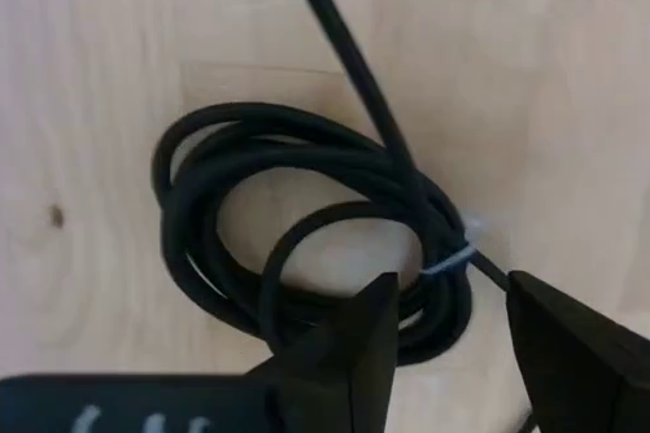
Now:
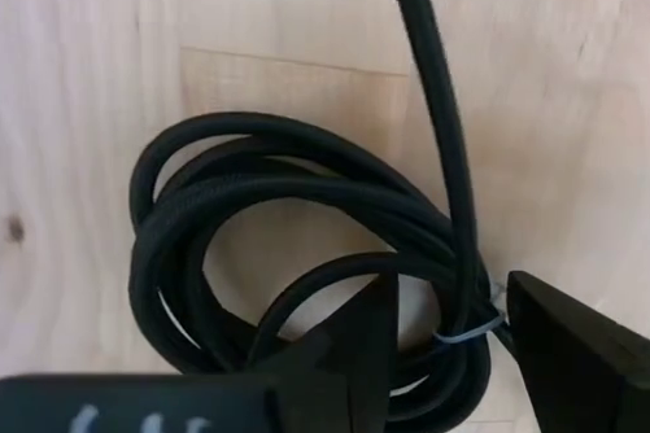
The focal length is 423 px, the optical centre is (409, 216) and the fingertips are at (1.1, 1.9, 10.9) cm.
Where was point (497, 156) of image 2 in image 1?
[452, 135]
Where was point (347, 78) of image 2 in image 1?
[317, 78]
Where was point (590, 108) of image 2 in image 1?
[529, 90]
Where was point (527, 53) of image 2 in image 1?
[467, 47]
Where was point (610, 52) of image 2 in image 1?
[541, 44]
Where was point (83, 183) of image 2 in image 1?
[109, 173]
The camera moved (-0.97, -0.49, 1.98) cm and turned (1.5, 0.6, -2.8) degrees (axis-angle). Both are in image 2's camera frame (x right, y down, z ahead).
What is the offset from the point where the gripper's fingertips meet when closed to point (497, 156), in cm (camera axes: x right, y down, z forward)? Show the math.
Same point in image 1: (452, 135)
Lens distortion: small
Without the rotation = (452, 135) rotated by (-1.5, -0.6, 2.8) degrees = (451, 149)
Disparity in x = 451 - 497 = -46 px
Pixels from centre = 451 - 409 = 42 px
Depth = (focal length * move right - pixels from centre * move ahead) / disparity = (423 * (-0.97) - 42 * 1.98) / (-46) = (-410.31 - 83.16) / (-46) = -493.47 / (-46) = 10.7 cm
Right of the camera = (x - centre x) * depth / focal length = (497 - 409) * 10.7 / 423 = 2.2 cm
Down from the camera = (y - centre y) * depth / focal length = (156 - 216) * 10.7 / 423 = -1.5 cm
From the fingertips = (right, down, depth) - fingertips = (2.2, -1.5, 10.7) - (1.1, 1.9, 10.9) = (1.1, -3.4, -0.2) cm
If I closed now, would that point be between the fingertips? no
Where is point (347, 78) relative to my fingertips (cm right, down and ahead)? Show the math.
Same point in image 1: (317, 78)
Lens distortion: small
Without the rotation = (317, 78) rotated by (-1.5, -0.6, 2.8) degrees = (320, 85)
Disparity in x = 320 - 347 = -27 px
Pixels from centre = 320 - 409 = -89 px
Depth = (focal length * move right - pixels from centre * move ahead) / disparity = (423 * (-0.97) - (-89) * 1.98) / (-27) = (-410.31 - (-176.22)) / (-27) = -234.09 / (-27) = 8.7 cm
Right of the camera = (x - centre x) * depth / focal length = (347 - 409) * 8.7 / 423 = -1.3 cm
Down from the camera = (y - centre y) * depth / focal length = (78 - 216) * 8.7 / 423 = -2.8 cm
From the fingertips = (right, down, depth) - fingertips = (-1.3, -2.8, 8.7) - (1.1, 1.9, 10.9) = (-2.4, -4.7, -2.2) cm
If I closed now, would that point be between the fingertips? no
